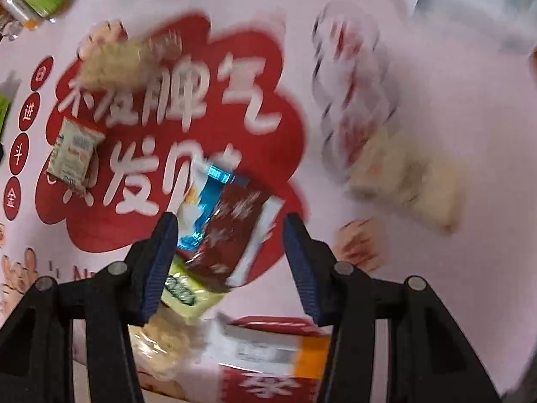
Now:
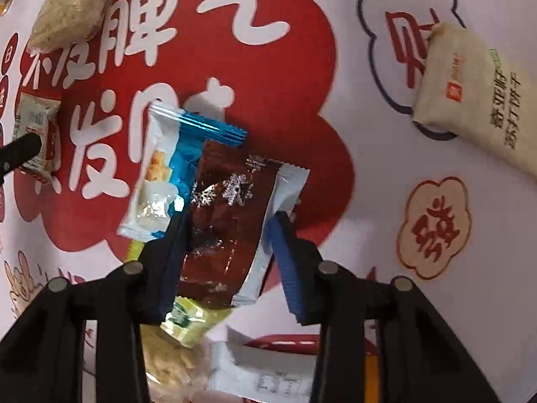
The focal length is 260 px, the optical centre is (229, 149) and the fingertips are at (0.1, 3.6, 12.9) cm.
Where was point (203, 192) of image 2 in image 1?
[219, 210]
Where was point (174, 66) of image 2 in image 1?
[202, 133]
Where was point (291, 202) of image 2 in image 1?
[269, 225]
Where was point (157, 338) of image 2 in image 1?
[161, 320]
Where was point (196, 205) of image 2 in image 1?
[215, 217]
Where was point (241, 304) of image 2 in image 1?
[231, 287]
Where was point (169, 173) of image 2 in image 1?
[198, 201]
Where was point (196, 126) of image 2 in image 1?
[217, 174]
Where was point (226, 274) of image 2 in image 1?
[228, 265]
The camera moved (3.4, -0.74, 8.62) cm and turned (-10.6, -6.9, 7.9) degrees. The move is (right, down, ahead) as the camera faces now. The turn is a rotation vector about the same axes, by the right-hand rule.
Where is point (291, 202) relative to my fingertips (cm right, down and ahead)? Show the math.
In image 1: (269, 225)
Lens distortion: too large to triangulate
Depth by eye ≈ 12.1 cm
Right of the camera ≈ 3.0 cm
Down from the camera ≈ 2.6 cm
Offset = (right, down, depth) − fingertips = (3.0, 2.6, 12.1) − (0.1, 3.6, 12.9) = (2.9, -1.0, -0.8) cm
Would the fingertips close on that exact spot? maybe
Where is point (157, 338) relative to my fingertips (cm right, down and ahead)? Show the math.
In image 1: (161, 320)
Lens distortion: too large to triangulate
Depth by eye ≈ 12.9 cm
Right of the camera ≈ -4.6 cm
Down from the camera ≈ 12.0 cm
Offset = (right, down, depth) − fingertips = (-4.6, 12.0, 12.9) − (0.1, 3.6, 12.9) = (-4.7, 8.4, 0.0) cm
Would the fingertips close on that exact spot? no
